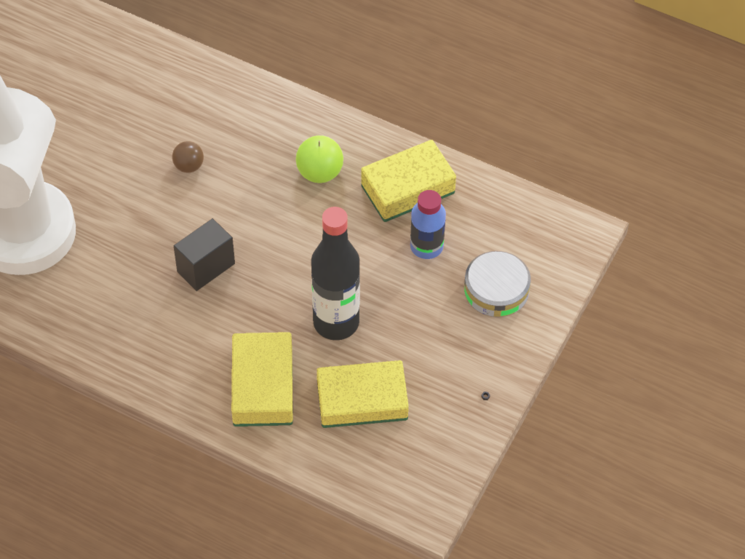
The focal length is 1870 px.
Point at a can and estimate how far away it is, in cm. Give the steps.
Pixel: (497, 283)
Endpoints: (464, 283), (530, 283)
Span in pixels = 530 − 464 = 66 px
Physical span ≈ 8.4 cm
Distance = focal length × physical span / span in pixels = 1870 × 8.4 / 66 = 238.0 cm
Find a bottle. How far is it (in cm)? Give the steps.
Pixel: (335, 279)
Endpoints: (311, 273), (359, 273)
Span in pixels = 359 − 311 = 48 px
Physical span ≈ 5.8 cm
Distance = focal length × physical span / span in pixels = 1870 × 5.8 / 48 = 226.0 cm
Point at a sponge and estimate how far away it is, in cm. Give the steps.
Pixel: (262, 379)
Endpoints: (261, 333), (262, 425)
Span in pixels = √((262 − 261)² + (425 − 333)²) = 92 px
Physical span ≈ 12.0 cm
Distance = focal length × physical span / span in pixels = 1870 × 12.0 / 92 = 243.9 cm
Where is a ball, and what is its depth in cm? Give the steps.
Pixel: (188, 156)
Endpoints: (176, 146), (198, 167)
Span in pixels = √((198 − 176)² + (167 − 146)²) = 30 px
Physical span ≈ 4.1 cm
Distance = focal length × physical span / span in pixels = 1870 × 4.1 / 30 = 255.6 cm
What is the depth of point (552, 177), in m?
3.505
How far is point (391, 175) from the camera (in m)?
2.496
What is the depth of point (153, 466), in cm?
316.3
